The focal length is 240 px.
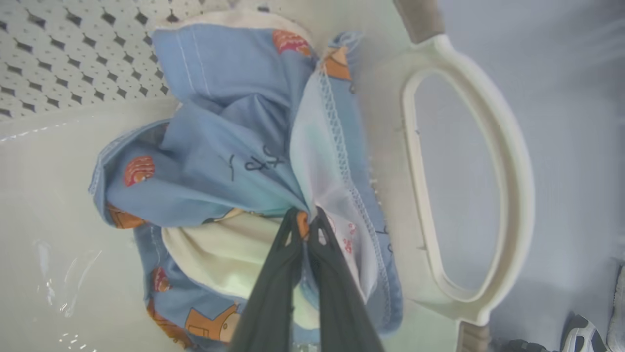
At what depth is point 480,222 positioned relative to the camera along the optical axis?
322mm

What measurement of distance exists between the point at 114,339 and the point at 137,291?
0.126 feet

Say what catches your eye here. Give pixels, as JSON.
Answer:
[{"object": "basket", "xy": [73, 73]}, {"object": "clothes", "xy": [229, 151]}]

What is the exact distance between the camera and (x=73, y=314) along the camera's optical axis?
0.17 metres

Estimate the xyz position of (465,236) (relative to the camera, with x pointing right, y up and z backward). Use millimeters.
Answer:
(204, -89, -314)

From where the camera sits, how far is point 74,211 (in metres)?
0.18

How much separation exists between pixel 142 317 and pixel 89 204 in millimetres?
100

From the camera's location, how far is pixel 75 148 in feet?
0.55

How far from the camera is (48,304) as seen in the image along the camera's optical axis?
16.6 cm

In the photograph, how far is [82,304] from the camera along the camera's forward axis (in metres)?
0.17

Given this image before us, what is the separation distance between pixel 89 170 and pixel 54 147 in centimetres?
2.7

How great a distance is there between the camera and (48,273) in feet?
0.55

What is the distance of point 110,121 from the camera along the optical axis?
17.0cm

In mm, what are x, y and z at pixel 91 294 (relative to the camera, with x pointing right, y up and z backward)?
(-169, -96, -178)
